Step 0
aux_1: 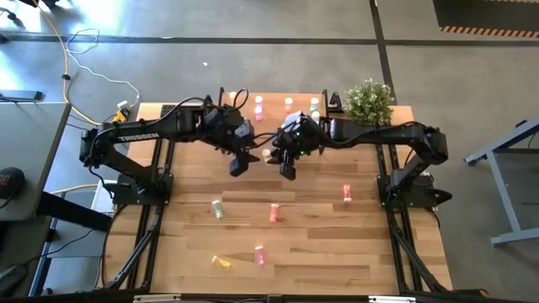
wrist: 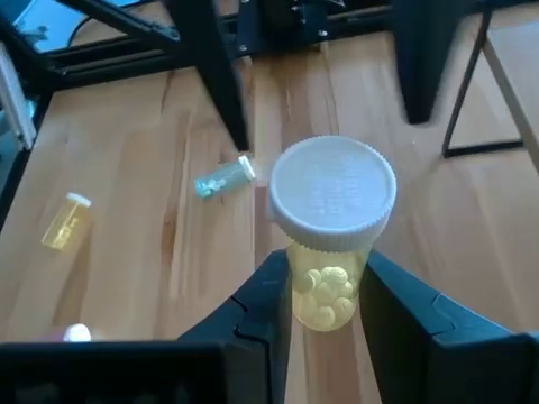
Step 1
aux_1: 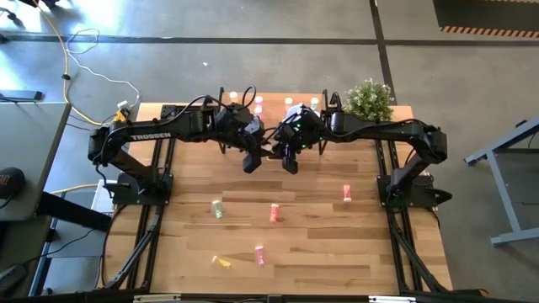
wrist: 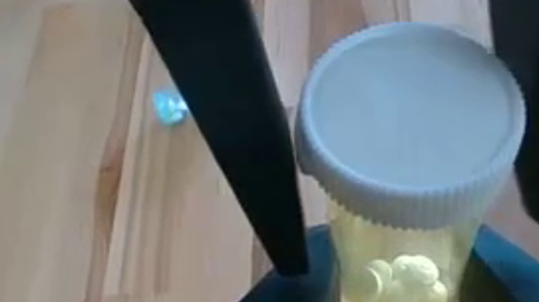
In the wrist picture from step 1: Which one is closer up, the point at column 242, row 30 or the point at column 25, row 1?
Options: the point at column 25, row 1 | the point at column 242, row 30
the point at column 242, row 30
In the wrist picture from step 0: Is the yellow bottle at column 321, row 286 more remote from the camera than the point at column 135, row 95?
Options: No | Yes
No
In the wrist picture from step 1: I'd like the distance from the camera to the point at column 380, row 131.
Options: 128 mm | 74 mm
74 mm
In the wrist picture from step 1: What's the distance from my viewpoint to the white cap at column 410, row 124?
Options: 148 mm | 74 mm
74 mm
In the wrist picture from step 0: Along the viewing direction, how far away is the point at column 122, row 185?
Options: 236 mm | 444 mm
444 mm
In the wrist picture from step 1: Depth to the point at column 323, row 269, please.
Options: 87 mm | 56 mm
87 mm
